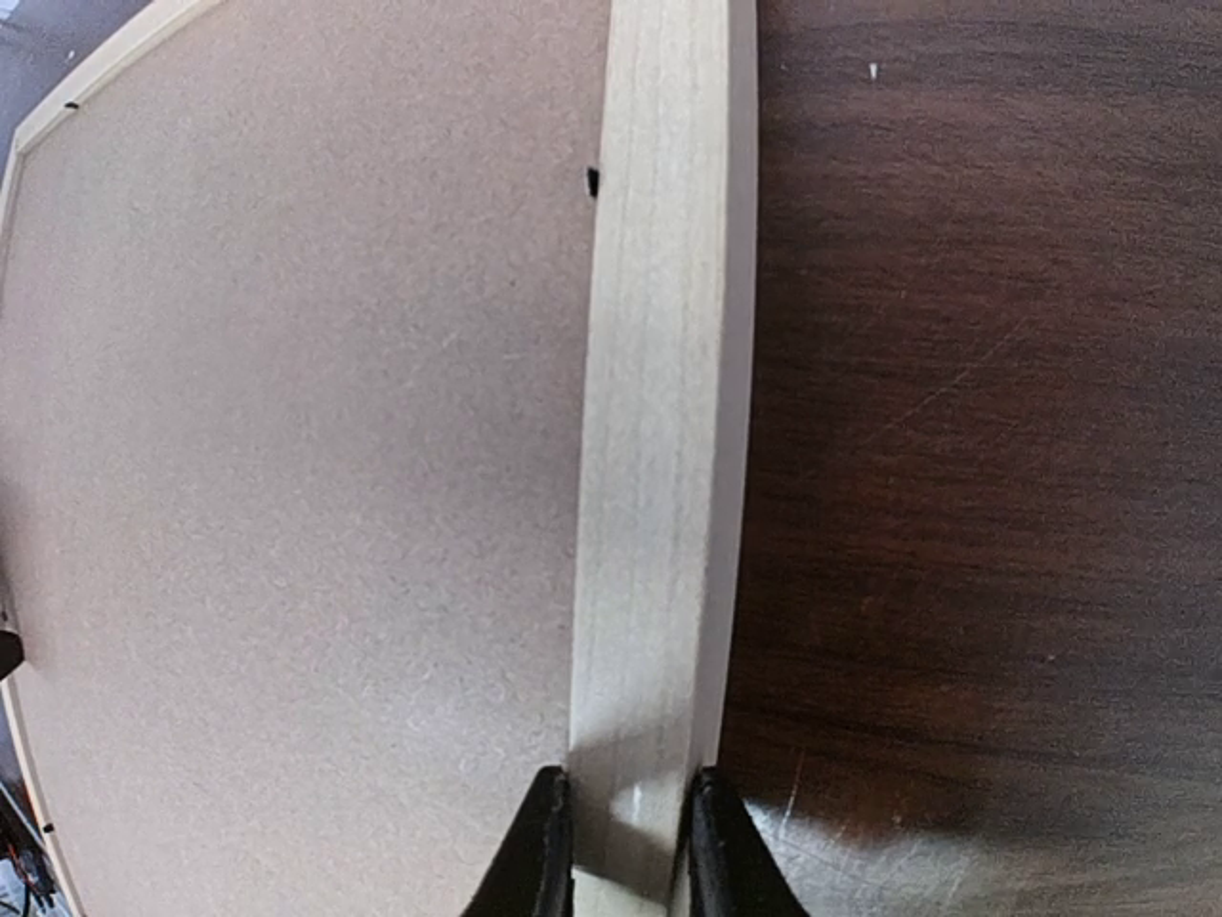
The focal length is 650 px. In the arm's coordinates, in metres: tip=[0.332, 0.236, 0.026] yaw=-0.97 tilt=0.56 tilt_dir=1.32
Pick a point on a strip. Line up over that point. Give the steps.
Strip: at (673, 300)
Going straight down, the gripper lands at: (631, 801)
Error right in the picture ≈ 0.010 m
Error up in the picture ≈ 0.074 m
Picture right, in the arm's axes = (cos(yaw), sin(yaw)) = (cos(-0.97), sin(-0.97)) = (0.565, -0.825)
Picture up, in the arm's axes = (-sin(yaw), cos(yaw)) = (0.825, 0.565)
Move = error right * picture right + error up * picture up = 0.010 * (0.565, -0.825) + 0.074 * (0.825, 0.565) = (0.067, 0.034) m
Goal = tip + move = (0.332, 0.236) + (0.067, 0.034) = (0.399, 0.270) m
Distance to move = sqrt(0.067^2 + 0.034^2) = 0.075 m
Lined up to begin with (within 0.02 m)? 0.075 >= 0.02, so no
